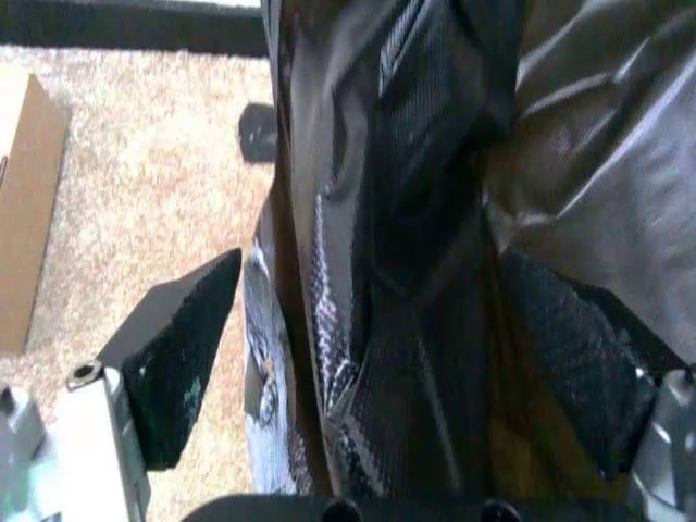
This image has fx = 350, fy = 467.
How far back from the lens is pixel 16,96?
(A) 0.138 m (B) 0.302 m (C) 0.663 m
B
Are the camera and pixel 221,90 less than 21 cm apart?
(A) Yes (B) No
B
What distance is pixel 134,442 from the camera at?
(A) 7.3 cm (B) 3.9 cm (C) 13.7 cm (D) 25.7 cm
A
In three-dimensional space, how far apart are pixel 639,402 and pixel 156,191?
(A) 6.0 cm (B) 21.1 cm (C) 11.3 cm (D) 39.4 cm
D
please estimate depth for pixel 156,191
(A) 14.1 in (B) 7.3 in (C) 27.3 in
A
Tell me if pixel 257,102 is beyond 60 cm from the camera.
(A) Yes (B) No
B
